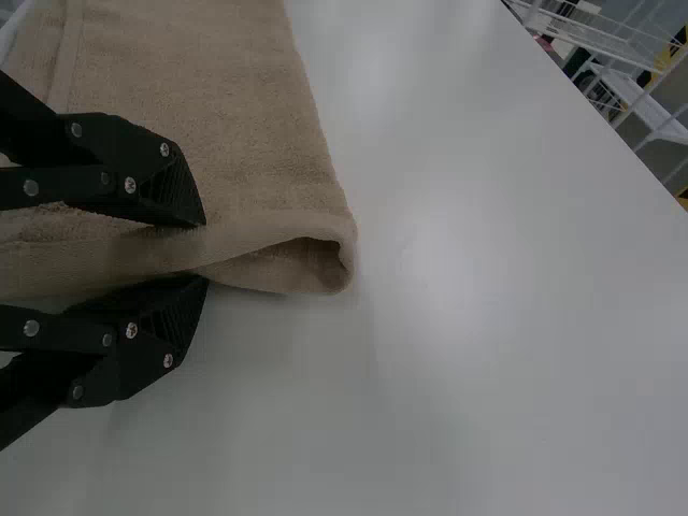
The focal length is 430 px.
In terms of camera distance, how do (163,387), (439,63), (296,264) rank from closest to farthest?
1. (163,387)
2. (296,264)
3. (439,63)

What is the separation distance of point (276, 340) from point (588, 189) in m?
0.342

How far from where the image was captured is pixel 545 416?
0.722 ft

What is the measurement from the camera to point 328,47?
0.416m

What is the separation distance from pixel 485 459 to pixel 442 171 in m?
0.218

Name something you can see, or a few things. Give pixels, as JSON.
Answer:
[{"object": "towel", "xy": [204, 97]}]

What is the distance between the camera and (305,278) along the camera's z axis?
0.715 ft

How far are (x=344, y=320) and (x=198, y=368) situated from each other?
74mm

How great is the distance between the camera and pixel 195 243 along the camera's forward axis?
0.184 meters

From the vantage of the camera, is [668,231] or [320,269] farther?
[668,231]

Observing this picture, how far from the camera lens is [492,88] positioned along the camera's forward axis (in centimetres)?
48.4

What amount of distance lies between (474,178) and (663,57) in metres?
2.271

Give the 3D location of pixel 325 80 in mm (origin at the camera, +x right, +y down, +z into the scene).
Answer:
(-21, -156, 374)

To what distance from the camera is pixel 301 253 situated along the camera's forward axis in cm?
22.3

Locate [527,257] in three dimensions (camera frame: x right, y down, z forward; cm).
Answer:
(12.8, 0.1, 30.3)

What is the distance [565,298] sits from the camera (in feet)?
0.941

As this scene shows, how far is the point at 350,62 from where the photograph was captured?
41.1cm

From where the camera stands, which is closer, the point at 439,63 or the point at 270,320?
the point at 270,320
